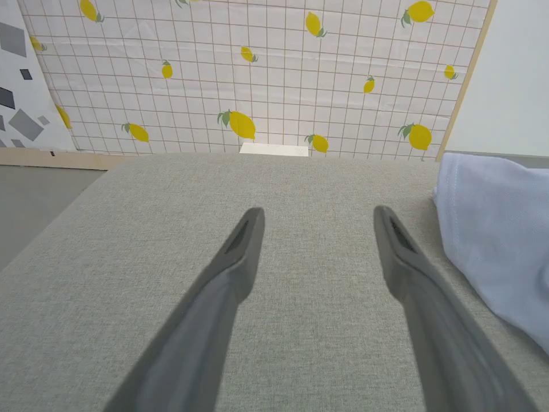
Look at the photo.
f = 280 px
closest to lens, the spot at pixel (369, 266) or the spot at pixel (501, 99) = spot at pixel (369, 266)
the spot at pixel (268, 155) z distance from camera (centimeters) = 43.2
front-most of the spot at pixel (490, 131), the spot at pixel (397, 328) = spot at pixel (397, 328)
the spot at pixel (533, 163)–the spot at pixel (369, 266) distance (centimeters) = 125.2
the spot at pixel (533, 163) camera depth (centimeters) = 100.7
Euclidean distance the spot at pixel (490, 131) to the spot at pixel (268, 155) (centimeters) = 102.1
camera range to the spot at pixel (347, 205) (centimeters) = 31.1
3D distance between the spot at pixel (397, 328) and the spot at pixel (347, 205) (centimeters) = 14.5
